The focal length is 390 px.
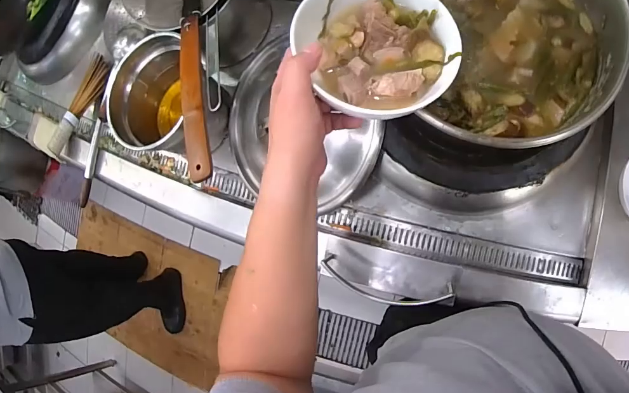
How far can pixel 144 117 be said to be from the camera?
81.7 cm

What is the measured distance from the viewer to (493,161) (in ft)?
2.047

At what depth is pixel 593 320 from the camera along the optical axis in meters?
0.609

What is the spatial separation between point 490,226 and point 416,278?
0.650 ft

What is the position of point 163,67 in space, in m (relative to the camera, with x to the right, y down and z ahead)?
(-0.351, -0.262, 0.791)

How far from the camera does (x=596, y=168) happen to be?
2.183ft

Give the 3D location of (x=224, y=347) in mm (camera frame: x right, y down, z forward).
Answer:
(-103, 160, 388)

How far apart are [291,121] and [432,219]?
0.509 meters

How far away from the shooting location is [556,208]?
692 millimetres

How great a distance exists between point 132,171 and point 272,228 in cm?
67.1

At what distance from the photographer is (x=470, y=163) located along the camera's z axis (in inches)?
25.11

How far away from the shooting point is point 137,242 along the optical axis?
178.6 cm

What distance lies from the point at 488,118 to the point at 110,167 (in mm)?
885

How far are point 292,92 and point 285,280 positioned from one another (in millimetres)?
174

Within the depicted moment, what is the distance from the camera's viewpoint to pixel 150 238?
1.768 meters

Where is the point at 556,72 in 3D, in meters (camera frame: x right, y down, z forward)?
(0.341, -0.174, 0.459)

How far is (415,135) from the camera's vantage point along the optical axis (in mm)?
673

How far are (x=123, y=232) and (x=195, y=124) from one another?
1.478 metres
